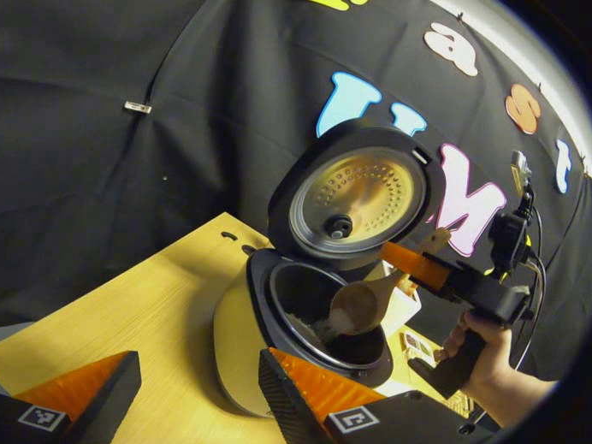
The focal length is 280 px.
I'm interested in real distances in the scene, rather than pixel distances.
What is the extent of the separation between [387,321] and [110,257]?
93.8cm

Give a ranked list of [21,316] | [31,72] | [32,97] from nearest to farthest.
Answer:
[31,72]
[32,97]
[21,316]

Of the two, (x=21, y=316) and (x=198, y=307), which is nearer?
(x=198, y=307)

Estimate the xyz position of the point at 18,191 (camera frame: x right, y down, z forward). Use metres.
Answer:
(-0.640, -0.098, 0.394)

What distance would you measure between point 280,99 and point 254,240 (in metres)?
0.495

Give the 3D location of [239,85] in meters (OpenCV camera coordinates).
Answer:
(-0.138, -0.485, 0.747)

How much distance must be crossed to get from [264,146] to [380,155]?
53.5cm

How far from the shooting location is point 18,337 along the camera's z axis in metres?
0.163

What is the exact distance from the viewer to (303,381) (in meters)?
0.108

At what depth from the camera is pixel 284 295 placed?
419 millimetres

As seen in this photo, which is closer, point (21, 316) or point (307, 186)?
point (307, 186)

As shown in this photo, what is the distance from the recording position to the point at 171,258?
0.497 metres

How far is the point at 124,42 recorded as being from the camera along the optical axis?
0.464m

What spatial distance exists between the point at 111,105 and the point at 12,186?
1.239ft

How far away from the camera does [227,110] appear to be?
0.771 metres

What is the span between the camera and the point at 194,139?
782 mm

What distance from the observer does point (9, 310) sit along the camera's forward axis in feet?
1.494

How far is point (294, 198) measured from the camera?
366 millimetres

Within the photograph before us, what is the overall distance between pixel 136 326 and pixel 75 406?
0.999 ft

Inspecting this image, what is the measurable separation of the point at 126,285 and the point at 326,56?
2.944 ft

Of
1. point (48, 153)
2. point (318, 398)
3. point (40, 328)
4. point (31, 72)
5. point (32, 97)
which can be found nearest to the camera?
point (318, 398)

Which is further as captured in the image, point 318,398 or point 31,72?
point 31,72

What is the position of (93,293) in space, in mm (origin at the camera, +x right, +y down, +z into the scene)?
(-287, 121, 305)
